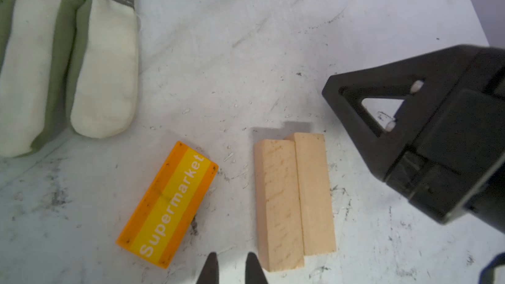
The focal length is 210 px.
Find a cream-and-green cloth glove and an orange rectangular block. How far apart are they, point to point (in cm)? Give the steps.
Cream-and-green cloth glove: pixel (41, 32), depth ≈ 10.8 cm
Orange rectangular block: pixel (154, 231), depth ≈ 10.7 cm
Gap across the image ≈ 11.3 cm
Depth gap = 10.8 - 10.7 = 0.1 cm
Straight-line distance = √(gap across the image² + depth gap²) = √(11.3² + 0.1²) = 11.3 cm
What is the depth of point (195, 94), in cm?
14.3
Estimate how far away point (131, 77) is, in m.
0.125
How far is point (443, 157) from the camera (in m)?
0.081
